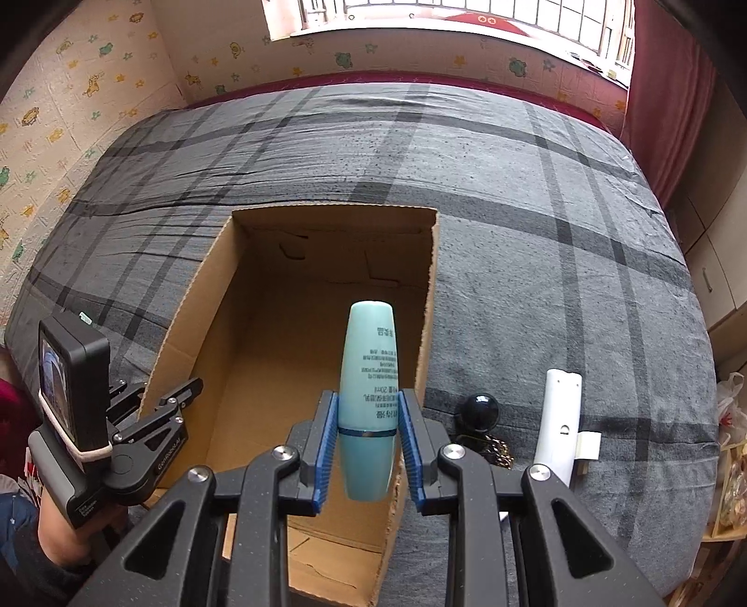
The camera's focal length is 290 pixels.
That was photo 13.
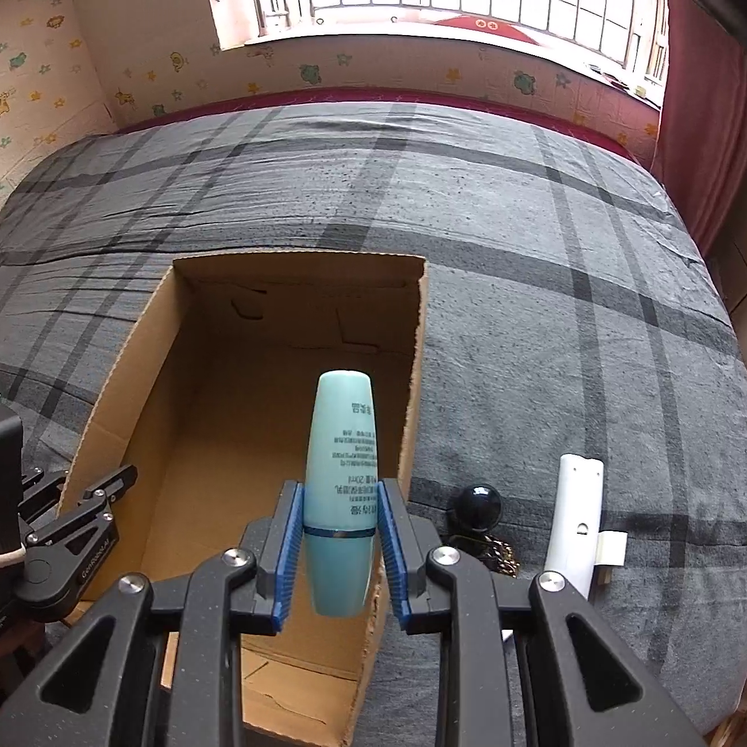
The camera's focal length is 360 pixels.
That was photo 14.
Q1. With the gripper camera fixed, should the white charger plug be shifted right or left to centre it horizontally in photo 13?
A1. left

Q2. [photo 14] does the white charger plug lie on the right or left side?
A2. right

